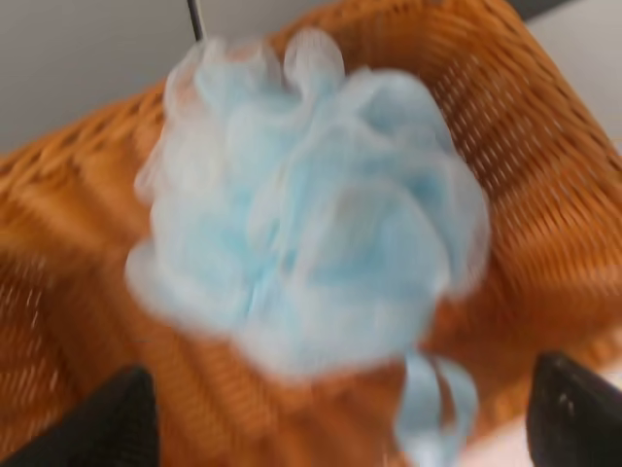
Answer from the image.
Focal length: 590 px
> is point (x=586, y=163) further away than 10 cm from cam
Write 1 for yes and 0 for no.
1
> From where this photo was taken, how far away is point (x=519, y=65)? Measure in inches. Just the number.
10.2
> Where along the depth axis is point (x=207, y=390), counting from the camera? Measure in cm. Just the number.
30.3
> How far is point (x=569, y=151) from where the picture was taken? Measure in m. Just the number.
0.257
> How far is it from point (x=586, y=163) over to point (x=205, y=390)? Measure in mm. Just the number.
208
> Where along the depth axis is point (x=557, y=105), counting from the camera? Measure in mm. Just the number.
255
